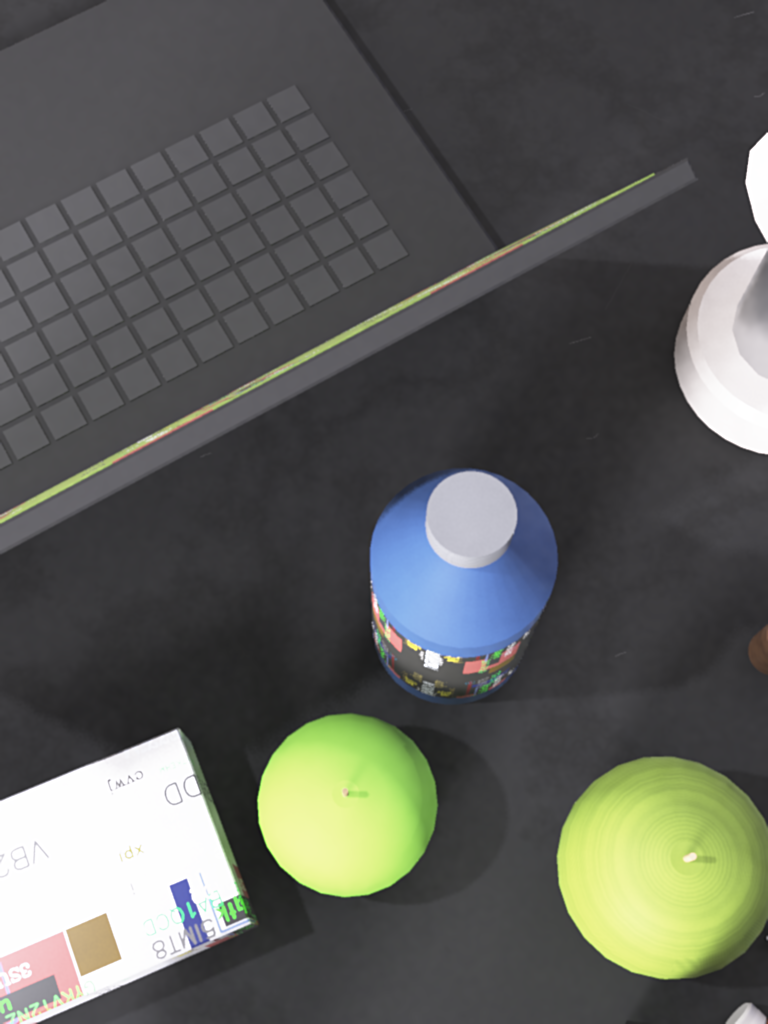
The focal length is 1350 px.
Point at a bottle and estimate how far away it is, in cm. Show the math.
Pixel: (459, 583)
Opposite edges: (371, 586), (552, 586)
Span in the image = 552 - 371 = 181 px
Real span: about 6.5 cm
Distance = focal length * real span / span in the image = 1350 * 6.5 / 181 = 48.5 cm
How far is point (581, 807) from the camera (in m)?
0.522
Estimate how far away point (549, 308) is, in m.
0.648
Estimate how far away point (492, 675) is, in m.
0.542
